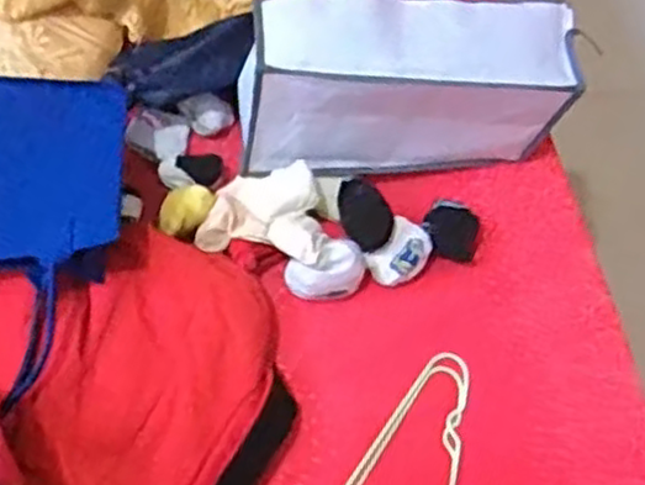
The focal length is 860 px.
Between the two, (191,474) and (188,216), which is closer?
(191,474)

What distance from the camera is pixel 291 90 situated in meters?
0.862

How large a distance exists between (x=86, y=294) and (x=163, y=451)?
0.174 metres

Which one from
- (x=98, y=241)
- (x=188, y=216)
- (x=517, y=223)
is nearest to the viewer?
(x=98, y=241)

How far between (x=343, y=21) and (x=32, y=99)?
13.15 inches

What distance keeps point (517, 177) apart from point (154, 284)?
45.0 centimetres

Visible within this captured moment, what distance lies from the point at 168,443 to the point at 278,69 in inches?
14.91

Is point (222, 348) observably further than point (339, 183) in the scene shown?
No

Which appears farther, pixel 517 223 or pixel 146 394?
pixel 517 223

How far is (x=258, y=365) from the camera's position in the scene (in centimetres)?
87.4

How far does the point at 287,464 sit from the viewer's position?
0.868 metres

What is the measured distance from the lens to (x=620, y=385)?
94.1 cm

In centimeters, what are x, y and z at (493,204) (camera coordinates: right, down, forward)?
(20.3, -4.5, 102.3)

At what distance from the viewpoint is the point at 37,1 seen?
952 mm

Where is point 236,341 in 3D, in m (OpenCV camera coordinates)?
(-0.088, 0.100, 0.875)

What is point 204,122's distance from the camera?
1.006m

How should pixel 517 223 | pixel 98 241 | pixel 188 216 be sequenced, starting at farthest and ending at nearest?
pixel 517 223, pixel 188 216, pixel 98 241

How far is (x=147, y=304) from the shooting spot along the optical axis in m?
0.872

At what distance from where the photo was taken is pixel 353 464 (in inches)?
34.47

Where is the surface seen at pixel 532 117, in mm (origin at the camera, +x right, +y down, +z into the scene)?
(232, -138, 956)

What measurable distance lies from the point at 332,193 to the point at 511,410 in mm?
308

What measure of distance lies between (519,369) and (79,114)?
0.543 meters

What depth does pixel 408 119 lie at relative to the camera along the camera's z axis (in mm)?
924
